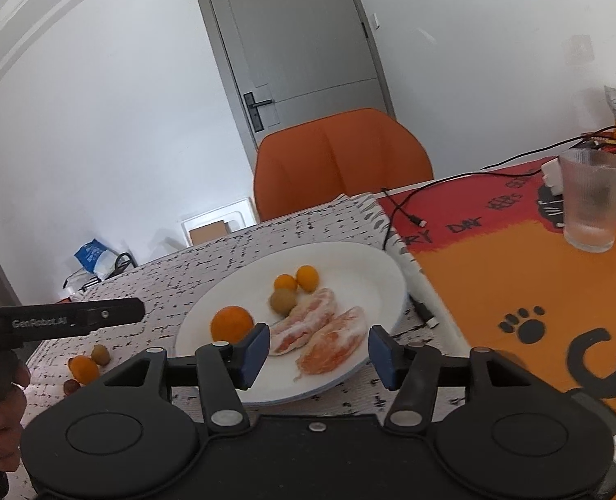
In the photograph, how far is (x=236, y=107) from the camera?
1548 mm

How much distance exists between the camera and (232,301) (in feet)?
1.022

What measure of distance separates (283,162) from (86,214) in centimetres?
176.8

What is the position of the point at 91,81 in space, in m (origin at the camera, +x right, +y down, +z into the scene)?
(-1.401, -1.089, 1.360)

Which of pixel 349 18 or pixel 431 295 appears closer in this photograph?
pixel 431 295

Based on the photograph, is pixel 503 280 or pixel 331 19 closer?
pixel 503 280

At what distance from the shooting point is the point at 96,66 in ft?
4.338

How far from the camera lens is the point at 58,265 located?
182.9cm

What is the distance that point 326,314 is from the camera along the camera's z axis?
0.252 metres

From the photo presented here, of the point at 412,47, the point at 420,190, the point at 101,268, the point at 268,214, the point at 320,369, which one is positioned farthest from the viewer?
the point at 101,268

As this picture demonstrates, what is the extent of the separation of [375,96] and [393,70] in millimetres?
222

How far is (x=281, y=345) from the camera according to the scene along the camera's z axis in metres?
0.236

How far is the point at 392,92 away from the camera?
1501 mm

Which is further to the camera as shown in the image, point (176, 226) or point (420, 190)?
point (176, 226)

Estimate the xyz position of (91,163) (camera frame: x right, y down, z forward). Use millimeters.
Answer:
(-1433, -577, 1587)

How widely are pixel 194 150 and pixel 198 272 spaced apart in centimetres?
142.2

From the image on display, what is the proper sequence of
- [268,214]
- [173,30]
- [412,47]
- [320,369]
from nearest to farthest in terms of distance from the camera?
[320,369] → [268,214] → [412,47] → [173,30]

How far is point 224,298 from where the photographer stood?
0.311 m

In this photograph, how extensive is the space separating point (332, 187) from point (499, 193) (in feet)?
1.549

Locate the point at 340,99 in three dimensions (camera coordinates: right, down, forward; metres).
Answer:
(0.177, -0.850, 1.570)

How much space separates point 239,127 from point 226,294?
1510 mm

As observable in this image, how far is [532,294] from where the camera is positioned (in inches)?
8.51

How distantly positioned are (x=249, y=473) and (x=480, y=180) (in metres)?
0.573
